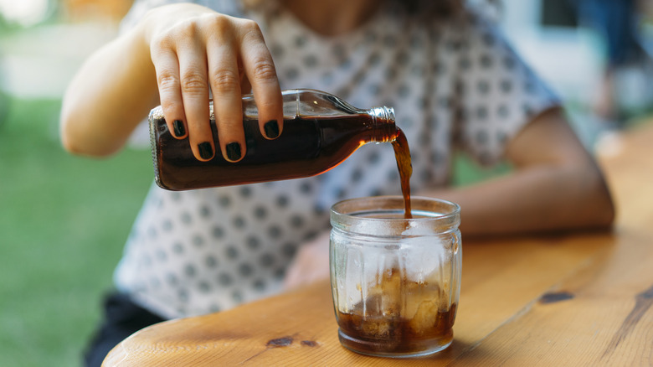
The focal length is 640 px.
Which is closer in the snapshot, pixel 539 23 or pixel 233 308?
pixel 233 308

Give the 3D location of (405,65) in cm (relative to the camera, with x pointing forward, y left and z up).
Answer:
(136, -17, 25)

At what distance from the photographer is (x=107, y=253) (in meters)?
2.75

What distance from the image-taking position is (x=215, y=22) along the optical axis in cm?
61

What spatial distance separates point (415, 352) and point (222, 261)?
658 mm

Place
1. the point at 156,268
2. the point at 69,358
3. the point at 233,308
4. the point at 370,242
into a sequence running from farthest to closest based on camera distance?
the point at 69,358
the point at 156,268
the point at 233,308
the point at 370,242

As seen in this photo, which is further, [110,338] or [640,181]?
[640,181]

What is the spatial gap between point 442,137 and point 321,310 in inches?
26.9

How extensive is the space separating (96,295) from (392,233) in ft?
6.78

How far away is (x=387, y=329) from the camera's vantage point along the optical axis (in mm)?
606

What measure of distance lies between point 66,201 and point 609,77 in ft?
12.5

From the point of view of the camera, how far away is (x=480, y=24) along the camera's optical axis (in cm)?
134

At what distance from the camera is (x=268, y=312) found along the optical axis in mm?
735

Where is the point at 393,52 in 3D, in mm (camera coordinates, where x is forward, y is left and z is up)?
(1338, -141, 274)

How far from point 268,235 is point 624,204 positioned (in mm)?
704

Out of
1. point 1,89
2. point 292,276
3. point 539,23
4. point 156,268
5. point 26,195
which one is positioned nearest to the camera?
point 292,276

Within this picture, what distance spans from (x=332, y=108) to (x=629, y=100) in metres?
5.69

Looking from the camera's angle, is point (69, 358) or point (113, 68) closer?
point (113, 68)

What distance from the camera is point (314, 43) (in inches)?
50.2

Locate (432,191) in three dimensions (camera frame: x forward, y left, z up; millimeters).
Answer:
(1120, -185, -14)

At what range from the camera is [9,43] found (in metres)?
9.27

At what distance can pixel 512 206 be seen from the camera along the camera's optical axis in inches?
41.5

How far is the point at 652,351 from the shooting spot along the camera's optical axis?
627 millimetres
